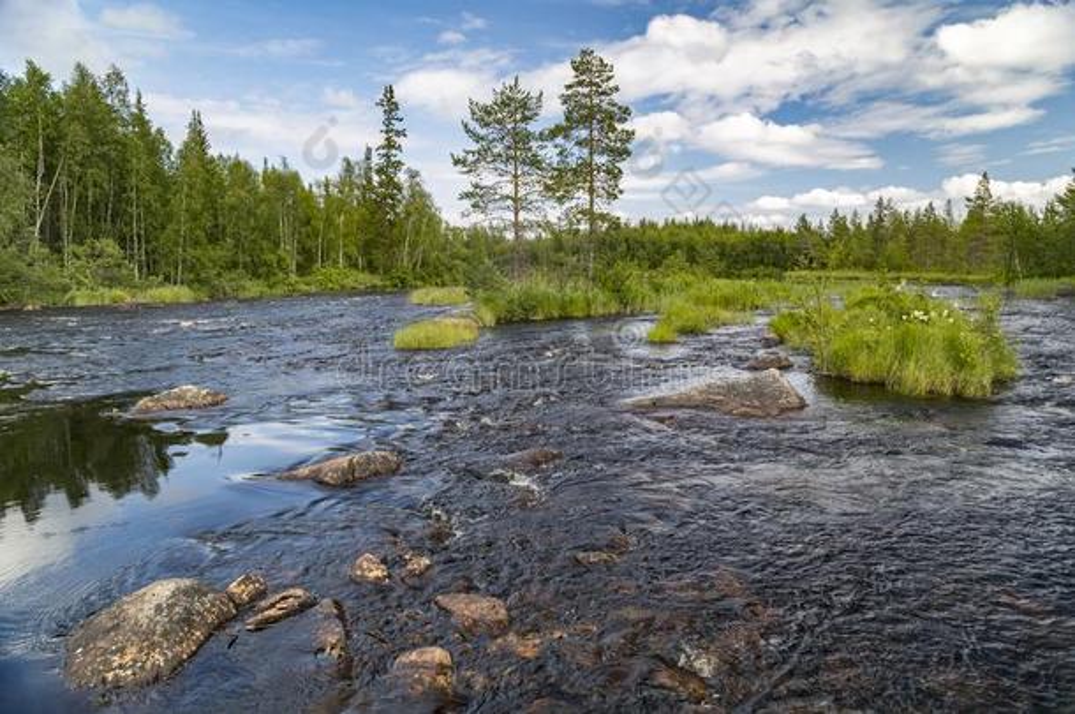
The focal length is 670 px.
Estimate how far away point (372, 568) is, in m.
6.38
